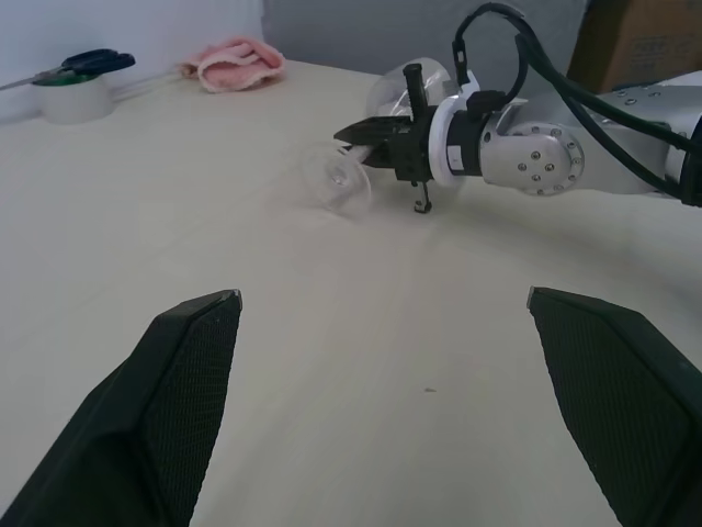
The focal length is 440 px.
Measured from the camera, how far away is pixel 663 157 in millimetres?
241

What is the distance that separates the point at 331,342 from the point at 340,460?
76 millimetres

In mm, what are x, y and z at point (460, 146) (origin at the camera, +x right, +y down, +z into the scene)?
(80, -88, 319)

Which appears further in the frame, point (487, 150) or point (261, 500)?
point (487, 150)

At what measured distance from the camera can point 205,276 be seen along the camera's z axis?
314 mm

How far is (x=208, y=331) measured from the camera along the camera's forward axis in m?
0.081

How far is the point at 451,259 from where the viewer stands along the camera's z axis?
332 mm

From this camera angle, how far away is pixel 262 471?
20.0 centimetres

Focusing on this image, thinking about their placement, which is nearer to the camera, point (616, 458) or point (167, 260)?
point (616, 458)

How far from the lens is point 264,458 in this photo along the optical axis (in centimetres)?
20.5

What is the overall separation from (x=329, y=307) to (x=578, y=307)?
0.706 ft

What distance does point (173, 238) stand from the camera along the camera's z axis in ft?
1.149

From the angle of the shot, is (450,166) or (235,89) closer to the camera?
(450,166)

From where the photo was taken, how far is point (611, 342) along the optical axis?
73 millimetres

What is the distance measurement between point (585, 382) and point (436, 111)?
288mm

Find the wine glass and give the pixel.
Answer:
[339,182]

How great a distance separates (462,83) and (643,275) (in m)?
0.199

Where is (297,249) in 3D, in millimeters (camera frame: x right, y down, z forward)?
(-42, -13, 340)
